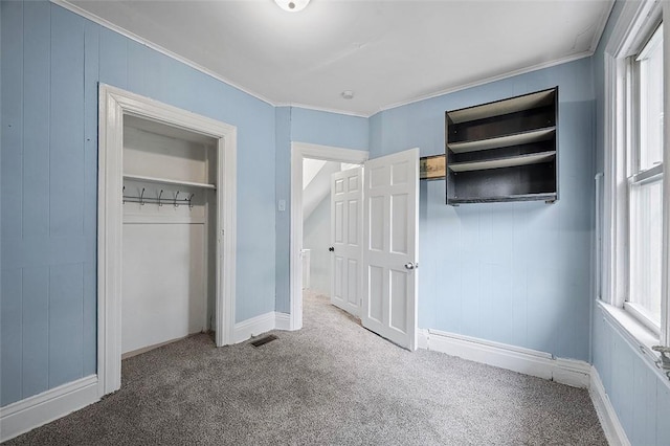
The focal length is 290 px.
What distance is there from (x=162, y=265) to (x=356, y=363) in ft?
6.70

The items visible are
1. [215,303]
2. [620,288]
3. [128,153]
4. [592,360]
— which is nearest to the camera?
[620,288]

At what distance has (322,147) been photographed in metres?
3.22

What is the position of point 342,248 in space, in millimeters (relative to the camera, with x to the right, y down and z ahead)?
(109, 356, 3998)

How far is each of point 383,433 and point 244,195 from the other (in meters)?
2.25

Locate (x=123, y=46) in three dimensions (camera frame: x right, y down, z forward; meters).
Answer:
(-1.45, -1.20, 1.97)

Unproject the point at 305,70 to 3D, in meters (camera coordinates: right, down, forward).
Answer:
(-0.25, -1.28, 2.42)

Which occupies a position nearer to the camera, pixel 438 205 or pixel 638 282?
pixel 638 282

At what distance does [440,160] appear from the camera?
2713 millimetres

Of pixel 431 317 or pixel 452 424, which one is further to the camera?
pixel 431 317

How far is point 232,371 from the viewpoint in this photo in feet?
7.48

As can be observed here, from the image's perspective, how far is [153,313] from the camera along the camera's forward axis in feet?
8.94

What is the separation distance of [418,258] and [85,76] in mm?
2808

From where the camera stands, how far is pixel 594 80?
2.05m

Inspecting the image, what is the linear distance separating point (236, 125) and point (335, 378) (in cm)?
239

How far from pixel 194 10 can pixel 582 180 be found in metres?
2.85

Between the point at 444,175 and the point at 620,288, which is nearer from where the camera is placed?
the point at 620,288

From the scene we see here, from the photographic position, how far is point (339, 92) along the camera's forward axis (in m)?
2.82

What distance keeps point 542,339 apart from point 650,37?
201 centimetres

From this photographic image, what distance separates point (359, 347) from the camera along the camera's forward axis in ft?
9.06

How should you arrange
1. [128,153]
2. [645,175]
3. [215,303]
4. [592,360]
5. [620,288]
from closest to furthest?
[645,175], [620,288], [592,360], [128,153], [215,303]

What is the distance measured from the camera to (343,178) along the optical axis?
158 inches

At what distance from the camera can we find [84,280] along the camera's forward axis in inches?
71.4
